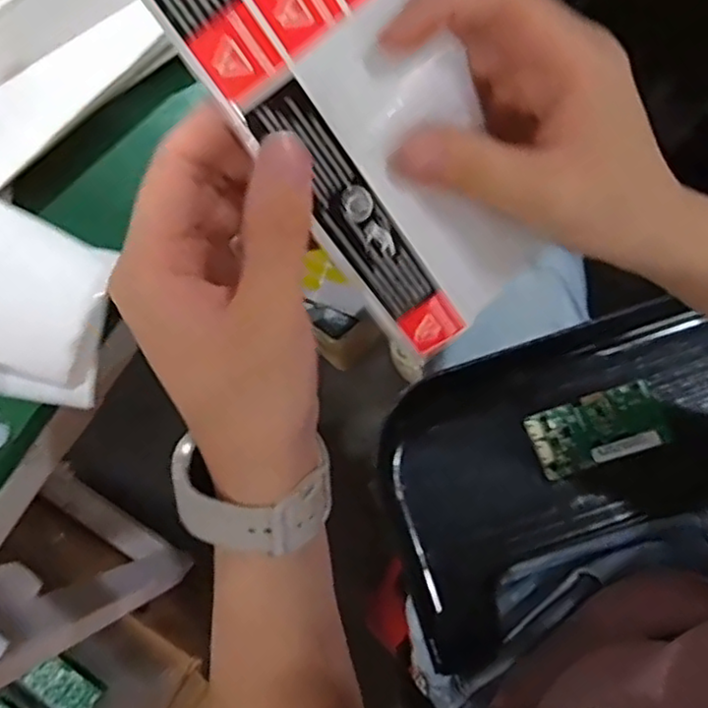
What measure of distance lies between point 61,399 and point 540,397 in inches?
13.76

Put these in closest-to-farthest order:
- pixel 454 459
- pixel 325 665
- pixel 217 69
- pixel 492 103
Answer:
1. pixel 217 69
2. pixel 492 103
3. pixel 325 665
4. pixel 454 459

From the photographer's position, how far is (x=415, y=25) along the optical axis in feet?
0.688

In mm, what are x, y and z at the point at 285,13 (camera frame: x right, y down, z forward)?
(-21, -103, 206)

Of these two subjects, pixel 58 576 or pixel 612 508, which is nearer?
pixel 612 508

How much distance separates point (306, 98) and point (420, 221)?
59mm

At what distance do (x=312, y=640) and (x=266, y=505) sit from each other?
86mm

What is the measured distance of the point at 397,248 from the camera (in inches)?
9.81

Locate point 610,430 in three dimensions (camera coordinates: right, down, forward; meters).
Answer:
(0.185, 0.055, 0.492)

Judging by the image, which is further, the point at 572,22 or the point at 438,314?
the point at 438,314

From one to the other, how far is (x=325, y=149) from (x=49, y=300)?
16.0 centimetres

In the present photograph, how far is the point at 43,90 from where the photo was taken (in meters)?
0.331

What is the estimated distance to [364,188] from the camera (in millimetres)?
234

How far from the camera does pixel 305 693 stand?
29.3 centimetres

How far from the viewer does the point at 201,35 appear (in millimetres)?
206

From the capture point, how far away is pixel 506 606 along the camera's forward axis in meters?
0.461

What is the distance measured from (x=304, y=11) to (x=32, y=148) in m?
0.181

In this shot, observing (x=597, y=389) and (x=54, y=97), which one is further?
(x=597, y=389)

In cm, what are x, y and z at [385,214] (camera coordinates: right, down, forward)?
(1.1, -4.9, 24.1)

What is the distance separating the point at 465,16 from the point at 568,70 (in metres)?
0.038

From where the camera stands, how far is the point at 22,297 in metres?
0.308

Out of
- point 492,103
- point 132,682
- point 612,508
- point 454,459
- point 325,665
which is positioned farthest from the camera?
point 132,682

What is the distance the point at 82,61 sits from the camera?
0.335 metres
